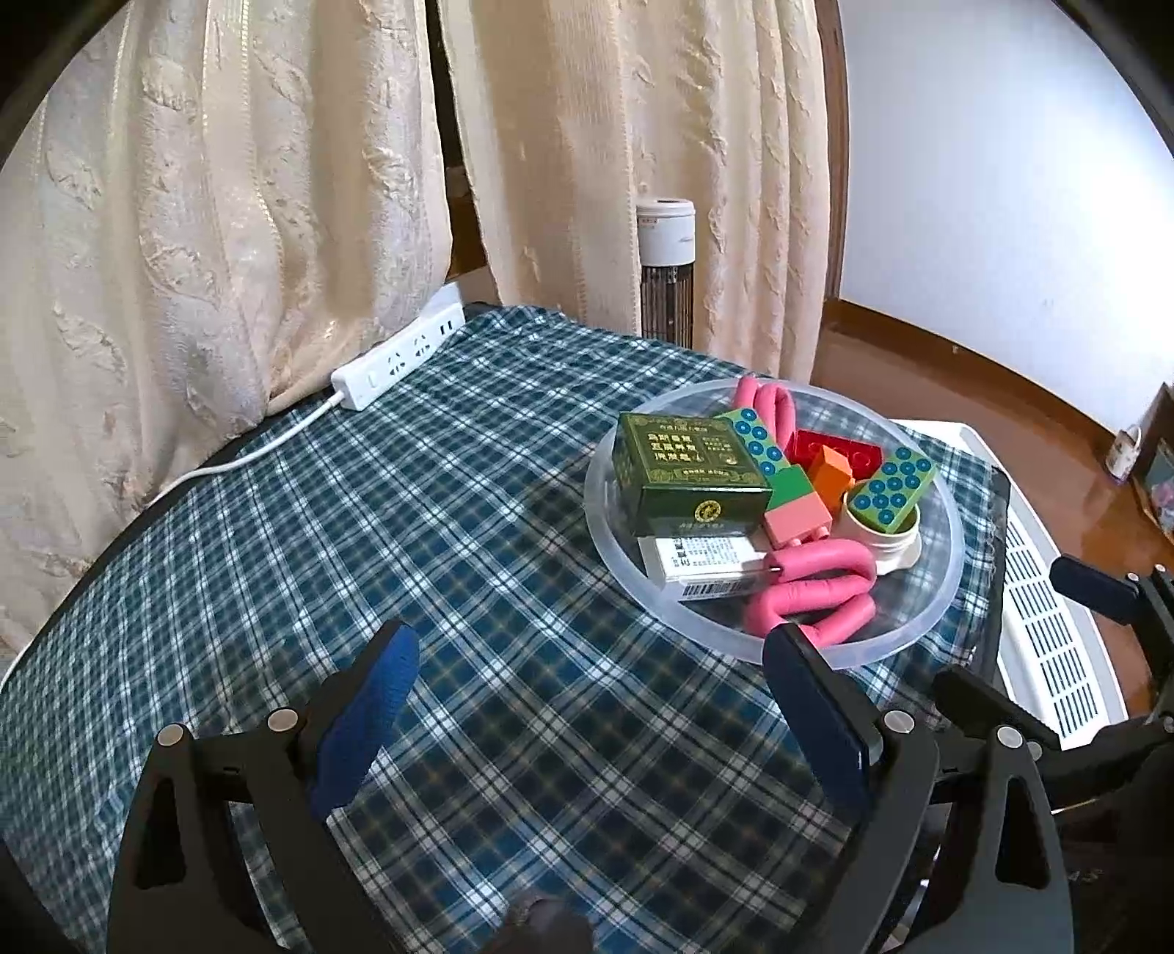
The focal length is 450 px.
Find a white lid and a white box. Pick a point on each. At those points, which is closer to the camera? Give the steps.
White lid: pixel (666, 223), depth ≈ 56.5 cm
White box: pixel (687, 568), depth ≈ 20.1 cm
Comparison: 20.1 < 56.5
Closer: white box
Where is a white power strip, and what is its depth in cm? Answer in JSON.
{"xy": [373, 372], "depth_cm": 41.4}
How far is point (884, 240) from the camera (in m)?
1.704
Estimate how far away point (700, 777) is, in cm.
15.9
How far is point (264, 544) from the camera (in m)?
0.288
